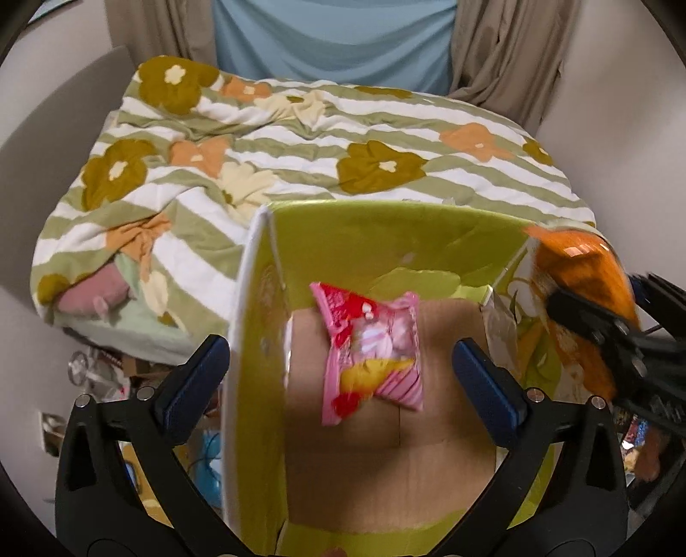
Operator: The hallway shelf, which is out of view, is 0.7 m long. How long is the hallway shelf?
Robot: The hallway shelf is 0.7 m long.
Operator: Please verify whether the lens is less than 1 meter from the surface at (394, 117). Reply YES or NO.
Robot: YES
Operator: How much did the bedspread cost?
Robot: Can't tell from a photo.
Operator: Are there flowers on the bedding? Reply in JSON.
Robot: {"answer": "yes"}
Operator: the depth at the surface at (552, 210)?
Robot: Around 0.650 meters
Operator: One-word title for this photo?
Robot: Packing
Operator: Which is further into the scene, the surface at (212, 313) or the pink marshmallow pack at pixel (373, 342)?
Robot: The surface at (212, 313)
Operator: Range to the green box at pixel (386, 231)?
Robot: Around 0.207 meters
